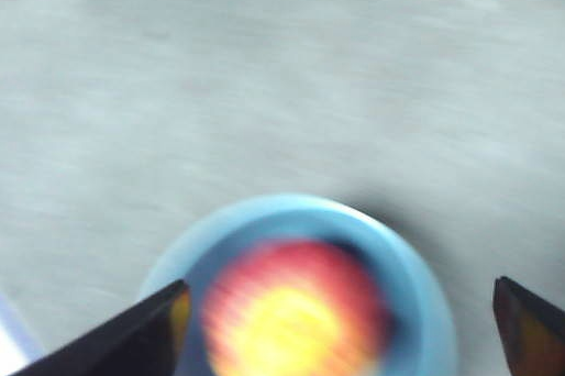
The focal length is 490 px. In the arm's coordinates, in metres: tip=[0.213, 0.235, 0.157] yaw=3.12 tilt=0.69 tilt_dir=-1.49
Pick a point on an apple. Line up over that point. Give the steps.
Apple: pixel (295, 314)
Spot straight below the gripper: (357, 310)
Error right in the image ≈ -0.024 m
Error up in the image ≈ -0.003 m
Image right, in the arm's axes = (cos(yaw), sin(yaw)) = (cos(3.12), sin(3.12)) = (-1.000, 0.022)
Image up, in the arm's axes = (-sin(yaw), cos(yaw)) = (-0.022, -1.000)
Move = error right · image right + error up · image up = -0.024 · (-1.000, 0.022) + (-0.003) · (-0.022, -1.000) = (0.024, 0.002) m
Goal = tip + move = (0.213, 0.235) + (0.024, 0.002) = (0.237, 0.237) m
Distance to move = √(0.024² + 0.002²) = 0.024 m
Lined up before the move (within 0.02 m)? 0.024 ≥ 0.02, so no
